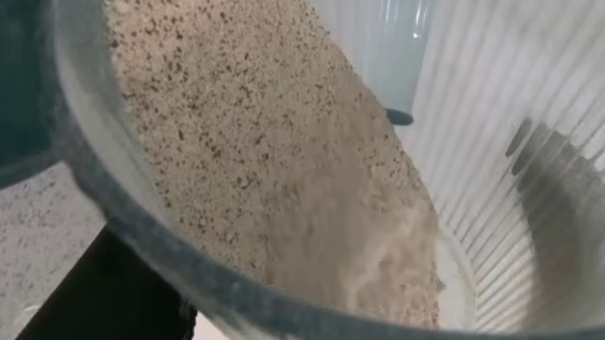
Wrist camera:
Q1. Tell me if the surface at (46, 209) is farther away than the surface at (32, 101). Write 1 for yes and 0 for no.
A1. 1

Q2. distance the surface at (50, 241) and the surface at (32, 101)
A2. The distance from the surface at (50, 241) to the surface at (32, 101) is 17.9 cm.

Q3. The surface at (50, 241) or the surface at (0, 148), which one's closer?
A3. Looking at the surface at (0, 148) and the surface at (50, 241), the camera sits closer to the surface at (0, 148).

Q4. What's the z-distance of the surface at (3, 104) from the camera?
A4. The range from the camera to the surface at (3, 104) is 11.2 cm.

Q5. is the surface at (113, 276) nearer to camera compared to the surface at (25, 56)
Write 1 for yes and 0 for no.
A5. 1

Q6. How far is the surface at (113, 276) located from the surface at (0, 148)?
A6. The direct distance between the surface at (113, 276) and the surface at (0, 148) works out to 4.5 cm.

Q7. Measure how far the surface at (25, 56) and the surface at (46, 209) are from each other.
A7. The Euclidean distance from the surface at (25, 56) to the surface at (46, 209) measures 15.4 cm.

